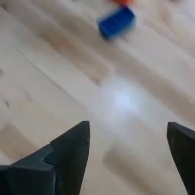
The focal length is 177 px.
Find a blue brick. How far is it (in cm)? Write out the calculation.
Position in the image: (116, 23)
Endpoints: (100, 32), (132, 13)
Size in the image = sqrt((132 - 100)**2 + (32 - 13)**2) = 37 px
Physical size ~ 6.8 cm
Distance from the camera = focal length * physical size / size in the image = 177 * 6.8 / 37 = 32.5 cm
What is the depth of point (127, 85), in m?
0.302
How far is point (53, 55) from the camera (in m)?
0.317
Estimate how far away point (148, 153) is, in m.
0.270
